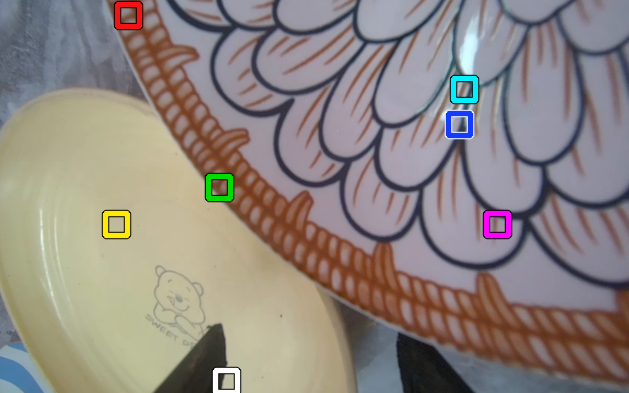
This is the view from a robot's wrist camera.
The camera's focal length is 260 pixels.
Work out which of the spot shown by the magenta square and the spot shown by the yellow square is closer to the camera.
spot shown by the magenta square

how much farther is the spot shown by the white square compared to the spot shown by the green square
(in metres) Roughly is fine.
0.08

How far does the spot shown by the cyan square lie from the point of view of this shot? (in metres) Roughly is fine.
0.07

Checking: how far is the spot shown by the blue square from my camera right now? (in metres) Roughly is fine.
0.07

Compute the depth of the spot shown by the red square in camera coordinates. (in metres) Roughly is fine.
0.06

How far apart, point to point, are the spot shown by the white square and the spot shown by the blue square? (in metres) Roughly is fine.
0.16

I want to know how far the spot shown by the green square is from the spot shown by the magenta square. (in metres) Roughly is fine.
0.07

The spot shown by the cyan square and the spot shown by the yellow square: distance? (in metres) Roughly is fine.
0.16

